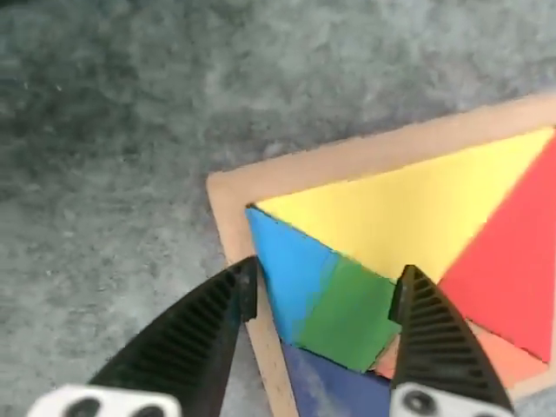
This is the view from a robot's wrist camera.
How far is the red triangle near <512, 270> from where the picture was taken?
0.14 meters
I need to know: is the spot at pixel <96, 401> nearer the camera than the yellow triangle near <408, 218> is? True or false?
True
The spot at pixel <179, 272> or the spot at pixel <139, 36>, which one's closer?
The spot at pixel <139, 36>
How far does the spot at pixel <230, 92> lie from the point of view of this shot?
0.11 meters
